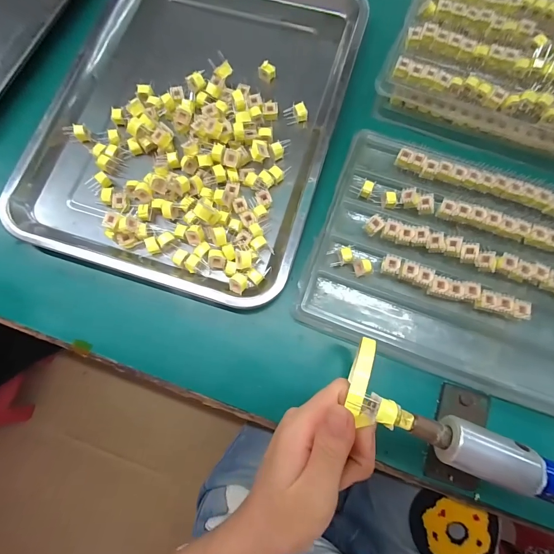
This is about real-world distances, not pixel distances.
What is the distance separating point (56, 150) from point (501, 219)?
45.1cm

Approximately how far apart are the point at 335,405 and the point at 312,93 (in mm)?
326

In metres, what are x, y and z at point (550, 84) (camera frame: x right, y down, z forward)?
(0.263, -0.186, 0.318)

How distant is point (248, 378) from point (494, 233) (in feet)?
0.894

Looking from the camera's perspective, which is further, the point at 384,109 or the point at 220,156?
the point at 384,109

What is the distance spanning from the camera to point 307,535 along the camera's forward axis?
0.192 meters

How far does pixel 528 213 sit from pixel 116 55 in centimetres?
48.0

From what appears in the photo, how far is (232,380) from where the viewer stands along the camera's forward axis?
292mm

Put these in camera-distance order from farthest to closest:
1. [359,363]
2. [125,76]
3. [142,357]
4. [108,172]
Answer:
[125,76]
[108,172]
[142,357]
[359,363]

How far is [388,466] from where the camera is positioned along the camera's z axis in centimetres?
27.8

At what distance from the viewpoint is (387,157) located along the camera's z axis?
33.4cm

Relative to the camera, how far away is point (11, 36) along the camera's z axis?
0.370 m

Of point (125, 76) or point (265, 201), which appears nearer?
point (265, 201)

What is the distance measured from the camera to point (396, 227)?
299 mm

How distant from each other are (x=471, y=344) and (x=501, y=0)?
346mm

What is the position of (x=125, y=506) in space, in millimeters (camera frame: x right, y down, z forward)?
(-911, 1368, 1829)

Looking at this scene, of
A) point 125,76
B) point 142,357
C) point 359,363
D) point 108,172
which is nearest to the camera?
point 359,363

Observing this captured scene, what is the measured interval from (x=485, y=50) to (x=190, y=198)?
0.322 m

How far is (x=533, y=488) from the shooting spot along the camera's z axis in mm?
160

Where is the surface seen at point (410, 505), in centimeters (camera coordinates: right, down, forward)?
(15.8, 27.2, 37.6)

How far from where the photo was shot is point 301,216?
0.307 meters

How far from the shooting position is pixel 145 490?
1.830 meters
